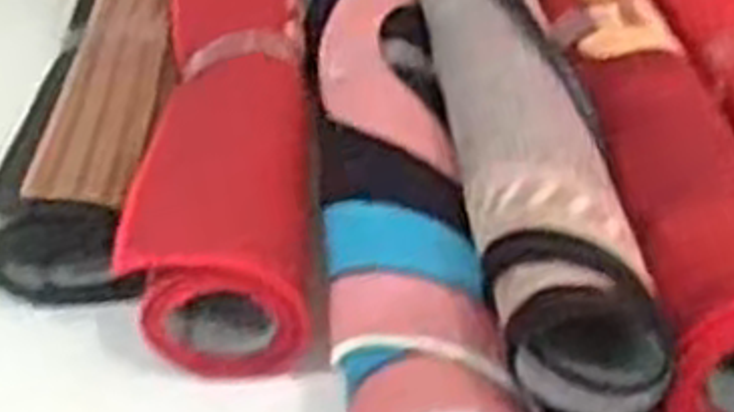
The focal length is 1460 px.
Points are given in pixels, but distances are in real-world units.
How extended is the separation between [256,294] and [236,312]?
21 millimetres

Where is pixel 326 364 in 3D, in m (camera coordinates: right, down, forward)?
(-0.031, 0.121, 1.128)

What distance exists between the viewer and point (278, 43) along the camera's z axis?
5.136 ft

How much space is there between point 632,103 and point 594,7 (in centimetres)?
15.1

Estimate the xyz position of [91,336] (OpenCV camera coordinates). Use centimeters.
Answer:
(-23.9, 11.3, 127.5)

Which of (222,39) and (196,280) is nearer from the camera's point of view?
(196,280)

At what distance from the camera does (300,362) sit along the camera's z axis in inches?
44.40

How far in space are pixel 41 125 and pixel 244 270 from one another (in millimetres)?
363

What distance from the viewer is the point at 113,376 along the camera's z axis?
1225 mm

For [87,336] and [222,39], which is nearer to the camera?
[87,336]

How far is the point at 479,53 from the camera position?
1357 mm

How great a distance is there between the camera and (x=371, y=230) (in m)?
1.183

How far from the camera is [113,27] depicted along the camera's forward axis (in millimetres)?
1609

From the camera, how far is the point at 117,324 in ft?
4.241

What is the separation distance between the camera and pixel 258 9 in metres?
1.679

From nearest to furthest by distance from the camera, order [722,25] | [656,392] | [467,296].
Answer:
[656,392]
[467,296]
[722,25]

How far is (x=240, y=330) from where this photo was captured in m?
1.132

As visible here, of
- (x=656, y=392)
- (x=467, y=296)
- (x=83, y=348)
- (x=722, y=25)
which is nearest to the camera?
(x=656, y=392)

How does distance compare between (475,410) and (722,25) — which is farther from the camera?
(722,25)

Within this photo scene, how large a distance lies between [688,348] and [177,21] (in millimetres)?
813

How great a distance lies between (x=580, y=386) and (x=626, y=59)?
1.613 feet

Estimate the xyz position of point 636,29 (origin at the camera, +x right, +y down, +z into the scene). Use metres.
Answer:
(0.266, -0.174, 1.438)

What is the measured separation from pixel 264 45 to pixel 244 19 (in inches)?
3.61
